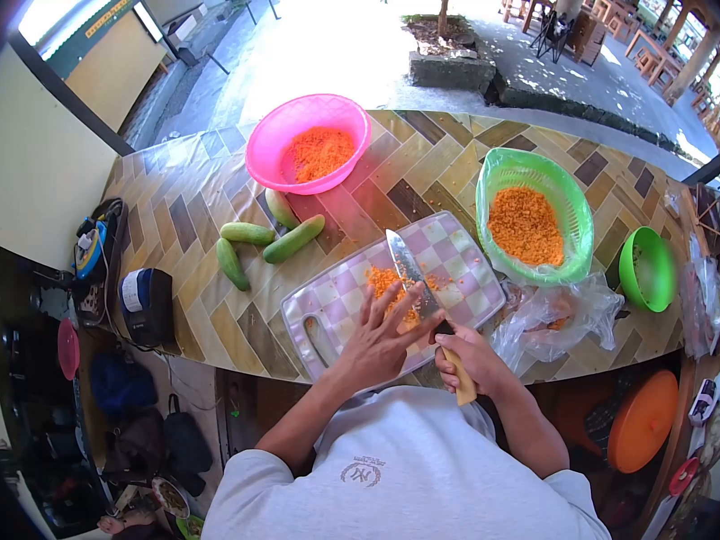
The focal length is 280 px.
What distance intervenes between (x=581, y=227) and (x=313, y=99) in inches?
23.30

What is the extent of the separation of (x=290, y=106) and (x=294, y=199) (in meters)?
0.213

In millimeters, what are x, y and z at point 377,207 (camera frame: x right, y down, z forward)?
(33, -119, 518)

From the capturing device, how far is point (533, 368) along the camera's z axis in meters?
0.414

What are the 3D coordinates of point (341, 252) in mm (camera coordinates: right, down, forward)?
(-34, -31, 503)

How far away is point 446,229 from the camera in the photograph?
47.2 cm

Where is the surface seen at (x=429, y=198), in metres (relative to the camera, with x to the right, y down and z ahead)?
(0.134, -0.139, 0.512)

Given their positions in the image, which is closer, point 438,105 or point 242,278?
point 242,278

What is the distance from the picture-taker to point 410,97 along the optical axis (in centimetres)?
183.6

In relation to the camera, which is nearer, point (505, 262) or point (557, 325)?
point (505, 262)

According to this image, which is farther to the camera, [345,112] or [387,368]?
[345,112]

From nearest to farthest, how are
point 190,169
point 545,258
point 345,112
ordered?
point 545,258 < point 345,112 < point 190,169

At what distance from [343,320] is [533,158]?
1.412ft

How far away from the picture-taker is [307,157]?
21.88 inches

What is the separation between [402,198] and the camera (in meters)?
0.518

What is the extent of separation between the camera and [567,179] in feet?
1.213

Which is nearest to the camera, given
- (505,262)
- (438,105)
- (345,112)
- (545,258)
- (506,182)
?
(505,262)

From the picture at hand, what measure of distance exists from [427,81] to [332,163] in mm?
1869

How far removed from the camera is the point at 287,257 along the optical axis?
0.500 m

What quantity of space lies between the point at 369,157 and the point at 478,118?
29.3cm

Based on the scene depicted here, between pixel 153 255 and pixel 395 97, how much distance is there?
6.571ft

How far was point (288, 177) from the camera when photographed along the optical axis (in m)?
0.554

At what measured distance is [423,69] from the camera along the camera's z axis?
164.2 cm
